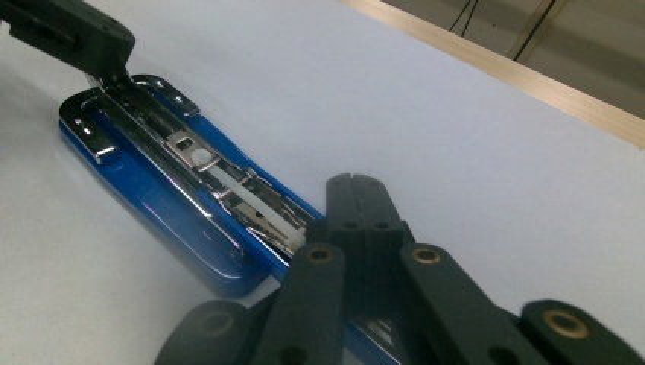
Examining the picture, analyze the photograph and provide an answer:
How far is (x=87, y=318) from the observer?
114 millimetres

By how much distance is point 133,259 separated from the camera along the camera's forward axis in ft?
0.43

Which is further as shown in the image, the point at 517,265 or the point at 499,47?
the point at 499,47

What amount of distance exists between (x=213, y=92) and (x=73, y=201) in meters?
0.10

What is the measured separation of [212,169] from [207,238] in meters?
0.03

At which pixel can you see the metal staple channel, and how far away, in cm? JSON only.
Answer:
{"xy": [228, 189], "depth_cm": 12.1}

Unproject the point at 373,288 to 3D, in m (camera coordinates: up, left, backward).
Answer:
(-0.024, -0.012, -0.076)

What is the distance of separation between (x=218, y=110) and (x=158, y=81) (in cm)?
3.4

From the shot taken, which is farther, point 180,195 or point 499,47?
point 499,47

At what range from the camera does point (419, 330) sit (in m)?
0.06

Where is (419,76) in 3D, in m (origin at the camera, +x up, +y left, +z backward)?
(0.082, -0.075, -0.256)

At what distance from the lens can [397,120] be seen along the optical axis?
0.706ft

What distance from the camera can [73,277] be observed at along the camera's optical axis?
0.12m

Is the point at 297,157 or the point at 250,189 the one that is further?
the point at 297,157

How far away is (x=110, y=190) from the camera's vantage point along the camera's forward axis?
0.489ft

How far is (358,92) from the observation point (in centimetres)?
22.9

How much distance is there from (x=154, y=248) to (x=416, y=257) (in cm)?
11.2

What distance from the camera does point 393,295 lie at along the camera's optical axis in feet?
0.24
